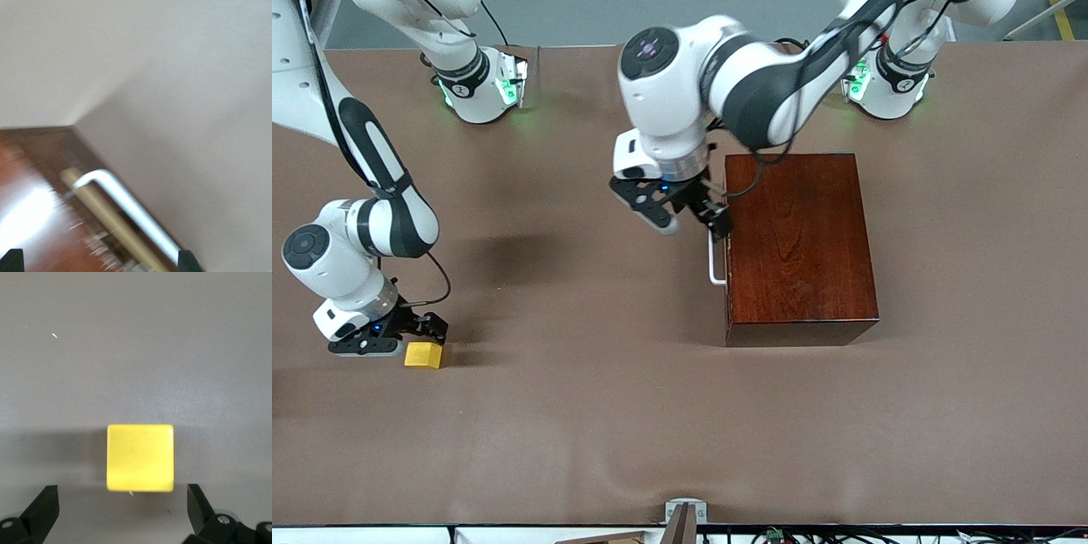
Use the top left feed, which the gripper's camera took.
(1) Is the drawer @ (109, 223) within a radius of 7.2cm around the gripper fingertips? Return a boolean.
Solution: False
